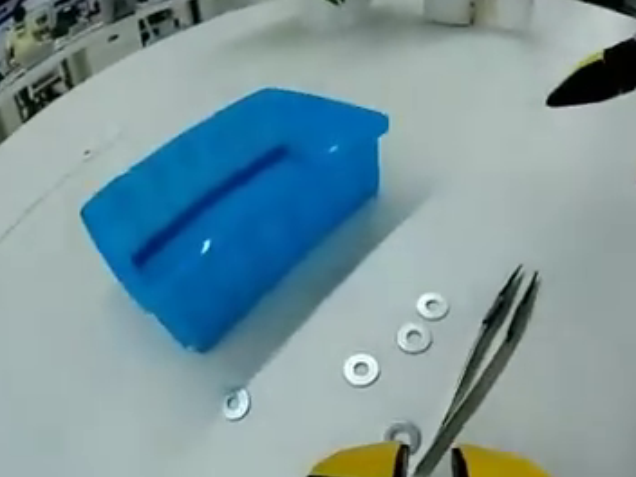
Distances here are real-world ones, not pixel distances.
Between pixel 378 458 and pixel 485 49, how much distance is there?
0.546 m

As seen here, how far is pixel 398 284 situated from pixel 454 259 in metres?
0.035

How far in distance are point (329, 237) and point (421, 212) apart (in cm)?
6.0

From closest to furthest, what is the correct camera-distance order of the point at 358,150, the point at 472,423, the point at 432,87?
the point at 472,423
the point at 358,150
the point at 432,87

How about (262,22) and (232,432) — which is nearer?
(232,432)

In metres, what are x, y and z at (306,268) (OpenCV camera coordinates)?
(-0.007, 0.016, 0.213)

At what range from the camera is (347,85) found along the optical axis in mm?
397

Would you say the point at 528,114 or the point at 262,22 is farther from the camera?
the point at 262,22

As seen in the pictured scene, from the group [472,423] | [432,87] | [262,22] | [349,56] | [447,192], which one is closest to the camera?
[472,423]

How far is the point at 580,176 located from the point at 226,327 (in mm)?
264

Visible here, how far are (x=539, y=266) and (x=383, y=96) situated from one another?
9.82 inches

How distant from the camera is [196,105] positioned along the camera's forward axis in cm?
43.3

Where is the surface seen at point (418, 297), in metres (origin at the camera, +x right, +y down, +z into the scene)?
(0.050, 0.030, 0.186)

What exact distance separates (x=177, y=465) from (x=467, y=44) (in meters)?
0.588

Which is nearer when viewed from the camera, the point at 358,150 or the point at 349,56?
the point at 358,150

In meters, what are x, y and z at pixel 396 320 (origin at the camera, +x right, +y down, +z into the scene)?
(0.037, 0.040, 0.179)

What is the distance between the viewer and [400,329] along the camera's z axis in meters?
0.174

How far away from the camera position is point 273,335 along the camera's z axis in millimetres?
187

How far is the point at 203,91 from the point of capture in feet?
1.538

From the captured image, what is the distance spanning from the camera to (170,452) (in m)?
0.151

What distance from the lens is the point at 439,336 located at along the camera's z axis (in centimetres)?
16.8

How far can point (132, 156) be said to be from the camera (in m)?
0.370

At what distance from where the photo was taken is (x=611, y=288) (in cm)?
16.2
